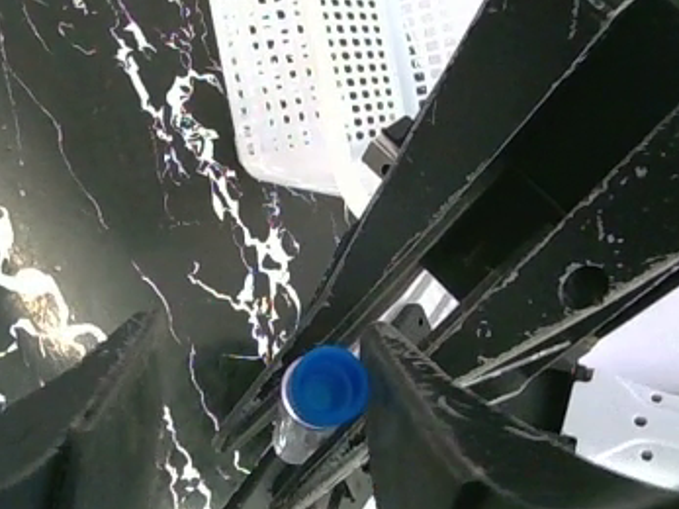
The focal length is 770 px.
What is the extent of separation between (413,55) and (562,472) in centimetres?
54.7

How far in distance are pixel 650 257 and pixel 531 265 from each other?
0.068ft

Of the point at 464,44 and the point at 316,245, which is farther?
the point at 316,245

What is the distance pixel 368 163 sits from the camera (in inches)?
8.55

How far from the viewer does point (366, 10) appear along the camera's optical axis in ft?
1.85

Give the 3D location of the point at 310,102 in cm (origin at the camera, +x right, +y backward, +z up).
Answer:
(-1.5, -37.8, 7.5)

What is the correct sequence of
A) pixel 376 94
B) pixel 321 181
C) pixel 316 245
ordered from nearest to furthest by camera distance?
pixel 321 181 < pixel 316 245 < pixel 376 94

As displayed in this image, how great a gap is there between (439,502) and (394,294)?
0.270 ft

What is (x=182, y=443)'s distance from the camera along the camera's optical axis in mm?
409

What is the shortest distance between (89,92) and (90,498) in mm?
329

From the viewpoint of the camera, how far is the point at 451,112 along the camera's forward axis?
0.15 m

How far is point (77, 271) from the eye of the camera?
1.189 ft

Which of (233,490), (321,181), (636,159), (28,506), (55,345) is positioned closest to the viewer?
(28,506)

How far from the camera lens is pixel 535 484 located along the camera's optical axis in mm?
73

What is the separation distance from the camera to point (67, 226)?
0.36 m

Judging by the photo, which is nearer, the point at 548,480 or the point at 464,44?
the point at 548,480

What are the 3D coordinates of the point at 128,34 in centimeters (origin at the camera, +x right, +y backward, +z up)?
(-11.3, -39.4, 11.7)

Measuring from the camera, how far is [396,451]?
107mm

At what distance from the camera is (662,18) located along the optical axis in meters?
0.14

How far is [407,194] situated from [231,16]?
0.30 meters

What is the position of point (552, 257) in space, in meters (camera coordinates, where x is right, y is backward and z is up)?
(0.040, -0.147, 0.000)

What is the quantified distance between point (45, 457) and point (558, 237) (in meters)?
0.10
